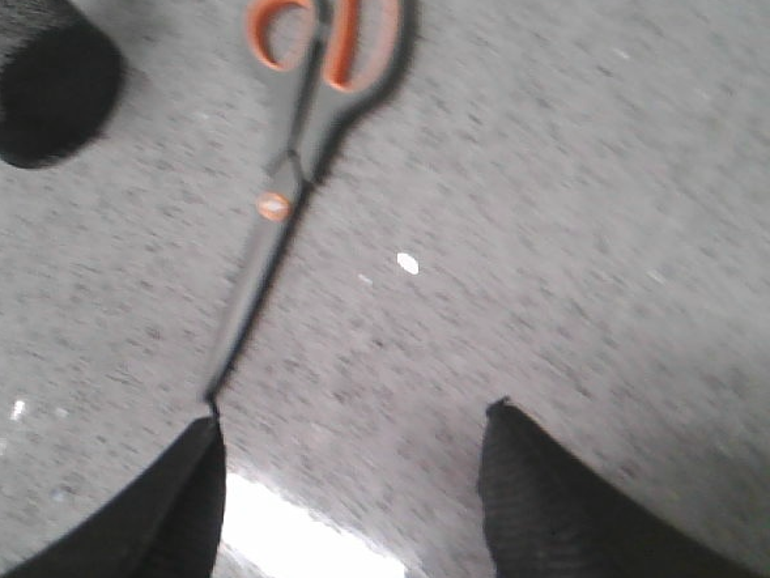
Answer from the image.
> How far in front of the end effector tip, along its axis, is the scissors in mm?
About 179 mm.
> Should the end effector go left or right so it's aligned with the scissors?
Left.
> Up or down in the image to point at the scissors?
Up.
